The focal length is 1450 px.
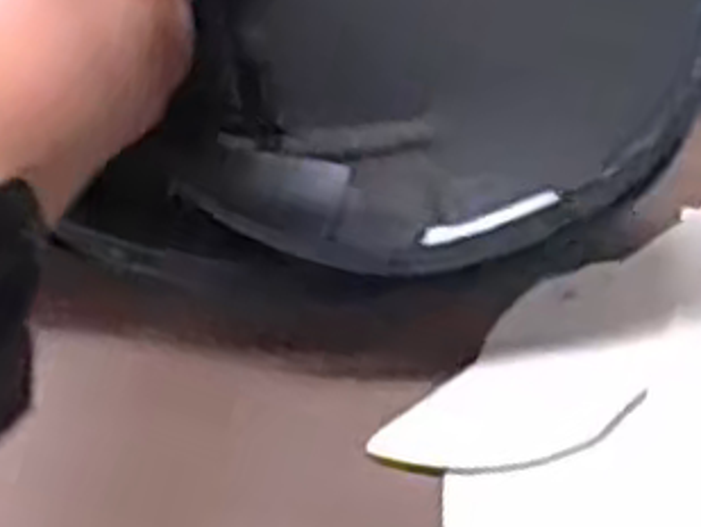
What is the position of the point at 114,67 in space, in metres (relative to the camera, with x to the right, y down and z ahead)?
(-0.055, -0.045, 0.332)

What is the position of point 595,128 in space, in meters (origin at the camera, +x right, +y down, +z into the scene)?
(0.070, -0.039, 0.425)

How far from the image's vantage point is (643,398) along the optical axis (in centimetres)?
44.3

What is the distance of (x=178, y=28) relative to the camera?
1.249 ft

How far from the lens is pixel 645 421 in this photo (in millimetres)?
439

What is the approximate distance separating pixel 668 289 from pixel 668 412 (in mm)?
45

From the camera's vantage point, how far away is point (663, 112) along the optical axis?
0.418 m

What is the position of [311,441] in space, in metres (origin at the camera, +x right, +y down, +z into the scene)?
(-0.012, 0.053, 0.435)

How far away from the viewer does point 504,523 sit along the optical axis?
0.419 meters

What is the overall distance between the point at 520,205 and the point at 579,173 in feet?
0.064

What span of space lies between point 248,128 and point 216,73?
0.020m

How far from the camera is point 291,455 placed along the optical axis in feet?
1.413

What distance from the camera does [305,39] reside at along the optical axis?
1.462 ft

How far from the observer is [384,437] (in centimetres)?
43.4

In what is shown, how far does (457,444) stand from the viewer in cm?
43.4

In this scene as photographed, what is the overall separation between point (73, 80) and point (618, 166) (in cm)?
17.9
